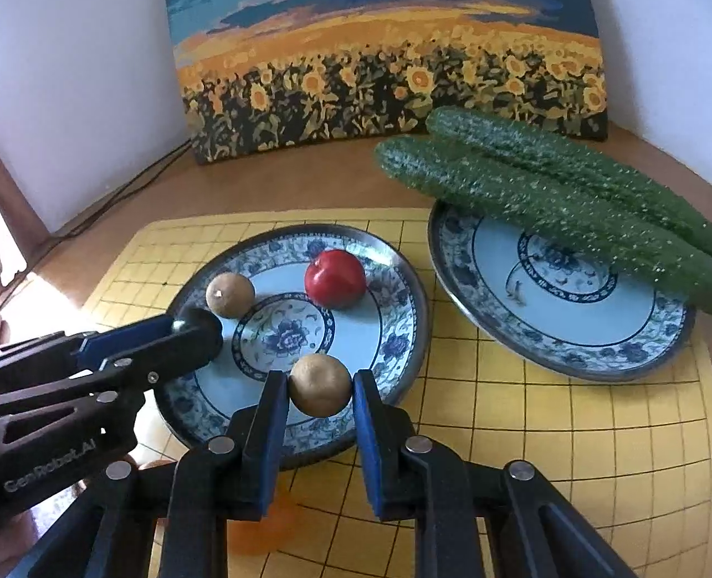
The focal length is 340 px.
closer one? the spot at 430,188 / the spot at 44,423 Looks like the spot at 44,423.
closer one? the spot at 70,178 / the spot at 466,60 Looks like the spot at 466,60.
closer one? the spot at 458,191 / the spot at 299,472 Looks like the spot at 299,472.
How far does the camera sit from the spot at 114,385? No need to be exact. 9 cm.
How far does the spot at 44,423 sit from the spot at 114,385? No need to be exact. Somewhere around 3 cm.
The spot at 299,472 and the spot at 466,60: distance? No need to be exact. My estimate is 36 cm.
